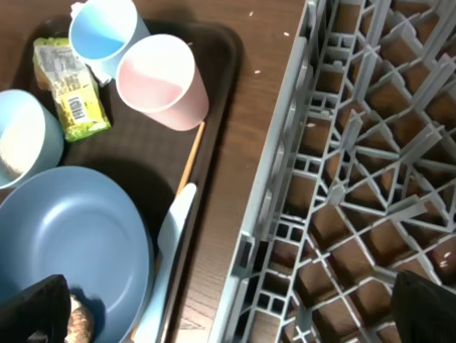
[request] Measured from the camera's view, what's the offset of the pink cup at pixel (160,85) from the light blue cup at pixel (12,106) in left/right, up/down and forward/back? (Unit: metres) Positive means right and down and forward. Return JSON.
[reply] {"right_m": 0.195, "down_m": -0.006, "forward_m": -0.066}
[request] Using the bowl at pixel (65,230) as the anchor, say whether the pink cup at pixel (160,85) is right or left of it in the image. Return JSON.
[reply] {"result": "right"}
